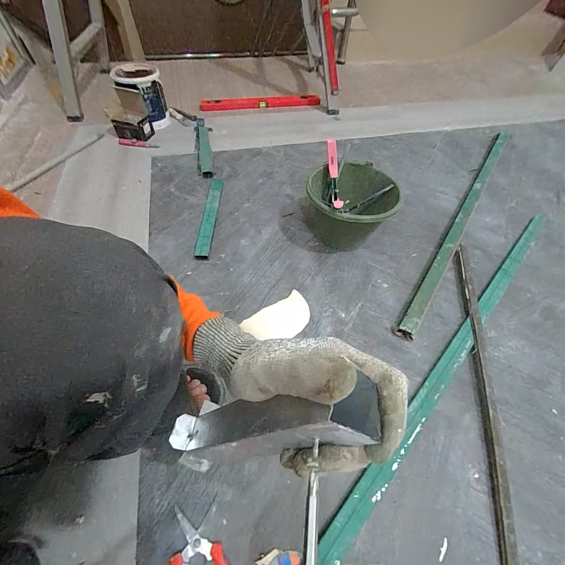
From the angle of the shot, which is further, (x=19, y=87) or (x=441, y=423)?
(x=19, y=87)

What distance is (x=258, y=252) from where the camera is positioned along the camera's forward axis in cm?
80.7

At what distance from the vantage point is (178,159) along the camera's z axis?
1080 millimetres

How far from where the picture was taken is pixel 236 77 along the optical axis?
1.669 metres

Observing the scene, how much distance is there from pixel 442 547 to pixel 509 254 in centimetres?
77.2

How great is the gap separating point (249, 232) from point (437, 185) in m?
0.746

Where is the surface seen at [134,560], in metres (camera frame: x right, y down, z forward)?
(-0.228, 0.428, 0.425)

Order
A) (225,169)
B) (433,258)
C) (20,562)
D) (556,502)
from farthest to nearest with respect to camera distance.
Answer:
(225,169), (433,258), (556,502), (20,562)

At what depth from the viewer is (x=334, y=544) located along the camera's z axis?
0.431 meters

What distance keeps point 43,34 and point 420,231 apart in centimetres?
257.5

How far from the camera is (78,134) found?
49.52 inches

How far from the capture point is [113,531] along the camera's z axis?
0.444m

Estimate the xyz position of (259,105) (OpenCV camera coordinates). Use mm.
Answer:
(-118, -904, 1402)

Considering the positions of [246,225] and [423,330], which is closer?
[423,330]

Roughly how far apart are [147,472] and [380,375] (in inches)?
20.22

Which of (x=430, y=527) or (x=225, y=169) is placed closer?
(x=430, y=527)

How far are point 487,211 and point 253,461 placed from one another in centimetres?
106.4

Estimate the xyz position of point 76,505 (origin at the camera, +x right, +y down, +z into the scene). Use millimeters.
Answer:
(-340, 368, 455)

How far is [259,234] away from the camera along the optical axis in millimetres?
860

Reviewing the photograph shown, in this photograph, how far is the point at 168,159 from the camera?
108.2cm

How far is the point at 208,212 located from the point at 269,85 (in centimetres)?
122.8

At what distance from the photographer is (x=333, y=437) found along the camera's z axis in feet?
0.531

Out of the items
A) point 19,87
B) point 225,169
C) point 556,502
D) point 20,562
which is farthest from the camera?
point 19,87
